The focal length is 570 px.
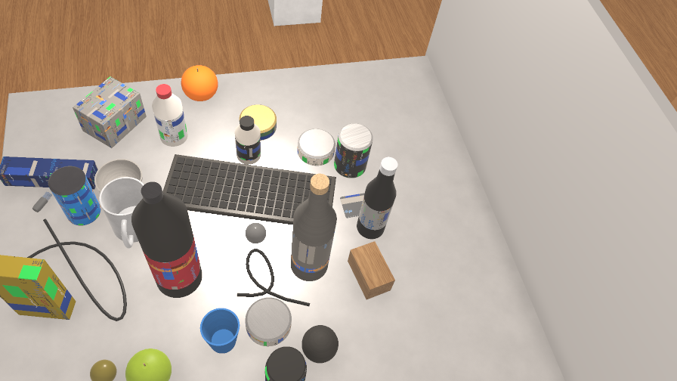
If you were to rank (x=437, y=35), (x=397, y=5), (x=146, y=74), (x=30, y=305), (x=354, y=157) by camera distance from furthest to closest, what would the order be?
(x=397, y=5) → (x=146, y=74) → (x=437, y=35) → (x=354, y=157) → (x=30, y=305)

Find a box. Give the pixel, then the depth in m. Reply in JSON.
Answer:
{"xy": [40, 170], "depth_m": 1.158}

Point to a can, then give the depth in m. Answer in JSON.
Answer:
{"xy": [316, 147], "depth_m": 1.271}

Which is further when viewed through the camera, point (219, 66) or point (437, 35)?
point (219, 66)

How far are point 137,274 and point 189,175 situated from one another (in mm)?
237

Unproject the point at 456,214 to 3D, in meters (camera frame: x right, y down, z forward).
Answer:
(0.260, 0.052, 1.253)

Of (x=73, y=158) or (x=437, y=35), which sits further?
(x=437, y=35)

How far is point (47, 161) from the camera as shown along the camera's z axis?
1.171 meters

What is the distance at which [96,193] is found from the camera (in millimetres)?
1191

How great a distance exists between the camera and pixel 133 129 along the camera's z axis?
1290 mm

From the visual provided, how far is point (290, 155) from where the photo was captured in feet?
4.247

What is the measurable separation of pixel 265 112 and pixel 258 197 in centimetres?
22.0

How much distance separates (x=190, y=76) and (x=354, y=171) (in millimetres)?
434

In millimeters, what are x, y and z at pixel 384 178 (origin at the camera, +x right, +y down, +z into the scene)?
(85, -21, 1036)

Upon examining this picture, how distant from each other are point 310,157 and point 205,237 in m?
0.286

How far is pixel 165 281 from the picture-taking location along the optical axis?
1.024 m

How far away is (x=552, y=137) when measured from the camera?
1008 millimetres

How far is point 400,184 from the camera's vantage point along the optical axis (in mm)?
1282

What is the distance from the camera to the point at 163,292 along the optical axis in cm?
108.2
